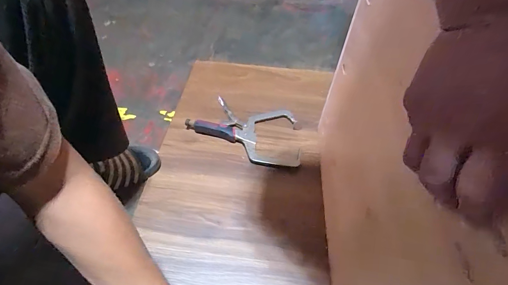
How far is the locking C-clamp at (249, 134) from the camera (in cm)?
76.2
